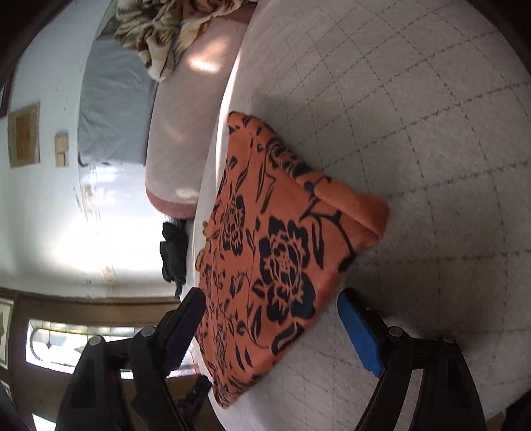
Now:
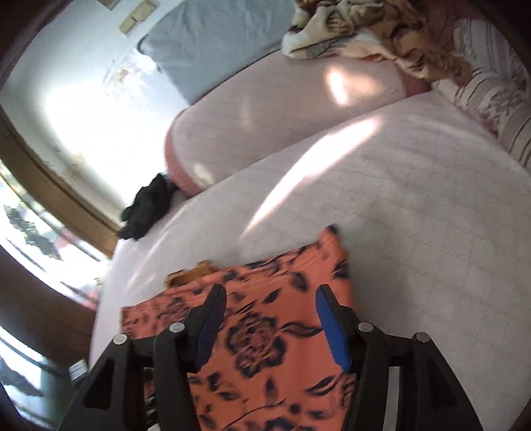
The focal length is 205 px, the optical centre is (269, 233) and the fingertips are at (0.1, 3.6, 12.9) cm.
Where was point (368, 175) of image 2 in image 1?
[244, 80]
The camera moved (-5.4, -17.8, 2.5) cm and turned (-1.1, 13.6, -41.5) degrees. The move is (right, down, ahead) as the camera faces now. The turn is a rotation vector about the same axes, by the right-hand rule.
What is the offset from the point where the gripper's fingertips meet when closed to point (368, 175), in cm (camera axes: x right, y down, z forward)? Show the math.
Same point in image 1: (244, 80)
Lens distortion: too large to triangulate
Estimated depth: about 26.0 cm
Right of the camera: about 14.2 cm
Down from the camera: about -8.3 cm
From the fingertips = (right, down, depth) - fingertips = (14.2, -8.3, 26.0) - (0.1, 3.6, 12.9) = (14.1, -11.9, 13.1) cm
Would closing now pinch that exact spot? no
